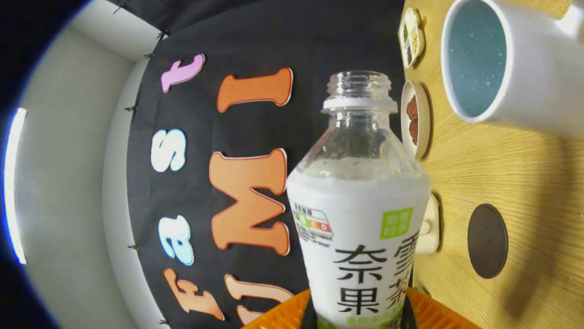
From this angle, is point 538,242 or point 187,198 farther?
point 187,198

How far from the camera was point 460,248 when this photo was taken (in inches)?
10.39

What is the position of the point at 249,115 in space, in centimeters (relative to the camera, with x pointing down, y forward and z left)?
(-19.3, 83.1, 15.4)

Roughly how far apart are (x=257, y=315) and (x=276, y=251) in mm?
350

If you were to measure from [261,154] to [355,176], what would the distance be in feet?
2.388

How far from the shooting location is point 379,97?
0.087 meters

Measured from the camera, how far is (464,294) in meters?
0.220

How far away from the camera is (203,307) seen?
34.01 inches

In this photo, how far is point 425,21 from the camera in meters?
0.420

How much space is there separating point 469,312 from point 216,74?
111.8 cm

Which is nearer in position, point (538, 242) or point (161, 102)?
point (538, 242)

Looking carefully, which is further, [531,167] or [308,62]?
[308,62]

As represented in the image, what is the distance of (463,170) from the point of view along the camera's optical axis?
0.280m

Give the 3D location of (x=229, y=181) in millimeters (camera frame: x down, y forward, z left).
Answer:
(63, 815, 216)

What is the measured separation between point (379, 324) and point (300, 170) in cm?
9.3

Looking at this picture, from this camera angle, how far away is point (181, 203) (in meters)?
0.911

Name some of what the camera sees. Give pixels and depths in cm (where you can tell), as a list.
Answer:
- dark round coaster [487, 240]: 19.0 cm
- white cup [546, 80]
- capless clear bottle [358, 225]

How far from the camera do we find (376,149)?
0.083 metres
